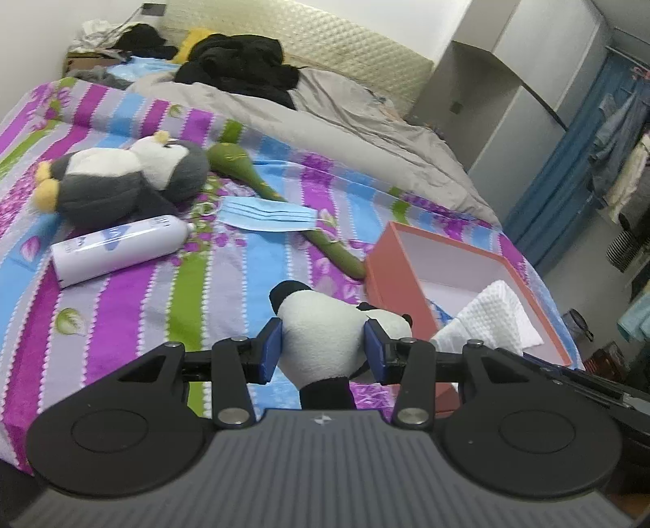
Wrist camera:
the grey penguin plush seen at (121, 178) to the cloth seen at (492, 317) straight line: 49.5 centimetres
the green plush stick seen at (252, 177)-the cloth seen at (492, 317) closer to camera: the cloth
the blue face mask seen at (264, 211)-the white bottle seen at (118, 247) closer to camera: the white bottle
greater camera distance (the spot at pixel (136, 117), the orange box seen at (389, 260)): the spot at pixel (136, 117)
